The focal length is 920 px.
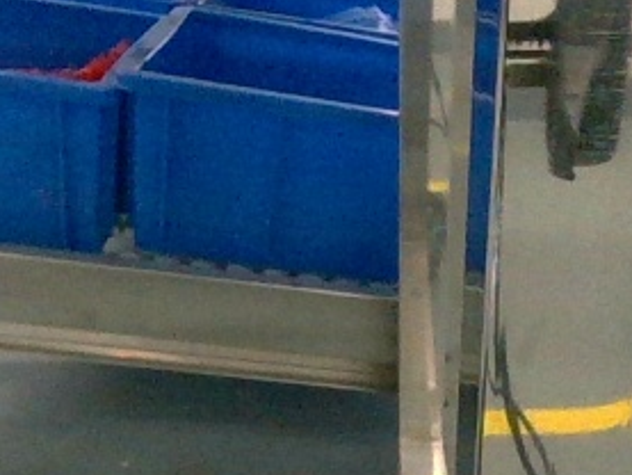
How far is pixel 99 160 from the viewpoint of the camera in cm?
87.3

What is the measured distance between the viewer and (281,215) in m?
0.899

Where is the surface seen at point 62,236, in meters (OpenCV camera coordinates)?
(-0.243, 0.002, 0.903)

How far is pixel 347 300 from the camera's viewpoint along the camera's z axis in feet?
2.856

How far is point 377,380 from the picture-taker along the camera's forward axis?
0.905 meters

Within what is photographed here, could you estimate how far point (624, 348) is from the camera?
0.184m

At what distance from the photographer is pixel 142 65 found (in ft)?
2.896

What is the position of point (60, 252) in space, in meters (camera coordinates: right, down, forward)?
(-0.240, 0.017, 0.883)

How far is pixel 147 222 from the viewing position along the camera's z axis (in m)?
0.900

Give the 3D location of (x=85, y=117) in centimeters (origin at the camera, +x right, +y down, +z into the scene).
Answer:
(-20.5, -10.3, 85.4)

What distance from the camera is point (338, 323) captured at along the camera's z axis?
2.890ft

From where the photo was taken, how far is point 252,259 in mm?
917
